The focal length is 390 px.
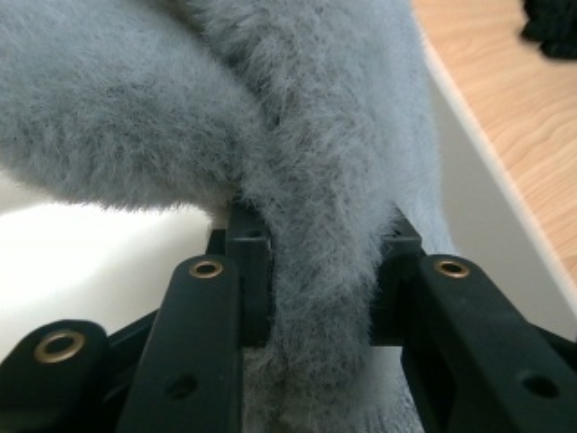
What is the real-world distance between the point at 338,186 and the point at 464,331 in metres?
0.037

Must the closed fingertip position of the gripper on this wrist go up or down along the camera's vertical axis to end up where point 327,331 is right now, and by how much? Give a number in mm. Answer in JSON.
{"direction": "down", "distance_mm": 17}

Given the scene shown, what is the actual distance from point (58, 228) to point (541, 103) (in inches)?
18.40

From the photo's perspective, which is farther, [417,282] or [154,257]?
[154,257]

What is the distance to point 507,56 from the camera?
0.429m

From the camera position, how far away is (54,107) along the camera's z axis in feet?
0.260

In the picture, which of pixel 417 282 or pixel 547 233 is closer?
pixel 417 282

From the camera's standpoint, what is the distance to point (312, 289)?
0.276 feet

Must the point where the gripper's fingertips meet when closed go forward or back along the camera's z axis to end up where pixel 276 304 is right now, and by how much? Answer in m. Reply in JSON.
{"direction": "back", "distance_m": 0.027}

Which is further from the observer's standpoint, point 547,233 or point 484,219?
point 547,233

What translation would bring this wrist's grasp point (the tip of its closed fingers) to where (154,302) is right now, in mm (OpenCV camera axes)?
(-81, 40, 99)

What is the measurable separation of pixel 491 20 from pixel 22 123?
50.2cm

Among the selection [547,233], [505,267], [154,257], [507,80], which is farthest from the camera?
[507,80]

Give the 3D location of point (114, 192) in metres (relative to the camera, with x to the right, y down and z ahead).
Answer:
(-0.040, -0.006, 0.088)

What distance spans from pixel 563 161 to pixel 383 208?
409 mm

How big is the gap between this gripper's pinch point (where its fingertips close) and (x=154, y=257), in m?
0.137

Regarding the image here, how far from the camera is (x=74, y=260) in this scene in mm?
205

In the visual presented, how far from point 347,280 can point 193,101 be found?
0.168ft

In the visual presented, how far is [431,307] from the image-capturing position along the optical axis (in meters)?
0.070

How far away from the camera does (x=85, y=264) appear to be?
0.678 ft

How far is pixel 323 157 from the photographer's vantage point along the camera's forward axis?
0.272 feet

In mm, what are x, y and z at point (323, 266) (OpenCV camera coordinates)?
(7, 11, 83)

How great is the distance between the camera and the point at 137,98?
8.3 centimetres

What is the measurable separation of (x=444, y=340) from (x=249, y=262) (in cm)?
3.9

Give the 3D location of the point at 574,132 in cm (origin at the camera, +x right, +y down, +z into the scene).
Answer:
(30.9, -9.1, 42.7)

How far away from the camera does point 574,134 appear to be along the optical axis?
42.5cm

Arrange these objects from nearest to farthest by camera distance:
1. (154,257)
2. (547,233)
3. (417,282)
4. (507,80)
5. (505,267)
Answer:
1. (417,282)
2. (154,257)
3. (505,267)
4. (547,233)
5. (507,80)
